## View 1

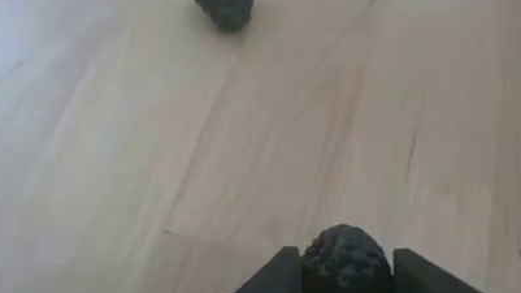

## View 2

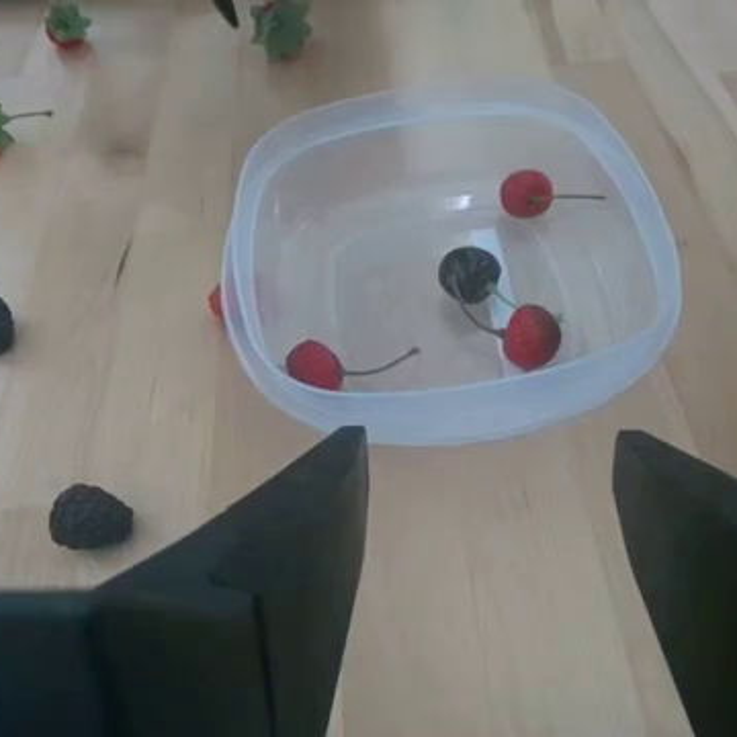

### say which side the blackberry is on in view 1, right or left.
right

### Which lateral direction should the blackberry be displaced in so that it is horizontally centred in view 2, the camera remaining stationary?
right

